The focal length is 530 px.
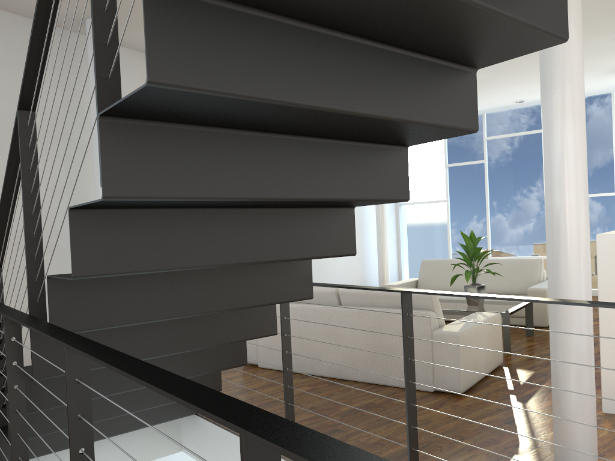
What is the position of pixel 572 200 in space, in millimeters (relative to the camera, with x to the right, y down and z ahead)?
(953, -160, 1918)

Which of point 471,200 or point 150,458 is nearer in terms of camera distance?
point 150,458

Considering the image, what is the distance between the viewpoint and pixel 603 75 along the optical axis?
5.50 metres

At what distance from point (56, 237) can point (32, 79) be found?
228 centimetres

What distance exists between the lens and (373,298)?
3.20 m

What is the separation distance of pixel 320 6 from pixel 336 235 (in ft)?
2.91

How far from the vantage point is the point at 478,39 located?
3.91ft

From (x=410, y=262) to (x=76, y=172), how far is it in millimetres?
5220

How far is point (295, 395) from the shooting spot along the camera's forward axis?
3001mm

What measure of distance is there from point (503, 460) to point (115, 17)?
199 cm

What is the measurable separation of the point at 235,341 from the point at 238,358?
1.06 ft

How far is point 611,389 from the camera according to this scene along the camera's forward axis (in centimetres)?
249

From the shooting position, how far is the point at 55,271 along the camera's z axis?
359 centimetres

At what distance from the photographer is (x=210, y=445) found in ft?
8.90

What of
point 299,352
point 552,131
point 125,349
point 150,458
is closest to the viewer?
point 125,349

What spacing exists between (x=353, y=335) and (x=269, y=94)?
2.39 meters

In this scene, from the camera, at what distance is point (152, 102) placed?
97 cm

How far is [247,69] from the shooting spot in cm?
97

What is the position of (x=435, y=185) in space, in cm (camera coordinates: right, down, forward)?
(182, -84, 757)

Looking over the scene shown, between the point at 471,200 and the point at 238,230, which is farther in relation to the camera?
the point at 471,200

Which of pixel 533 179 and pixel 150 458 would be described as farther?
pixel 533 179

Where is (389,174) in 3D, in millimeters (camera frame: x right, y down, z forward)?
(242, -207, 1569)

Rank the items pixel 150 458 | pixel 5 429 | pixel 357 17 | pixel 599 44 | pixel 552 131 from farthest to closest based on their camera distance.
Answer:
1. pixel 599 44
2. pixel 150 458
3. pixel 5 429
4. pixel 552 131
5. pixel 357 17
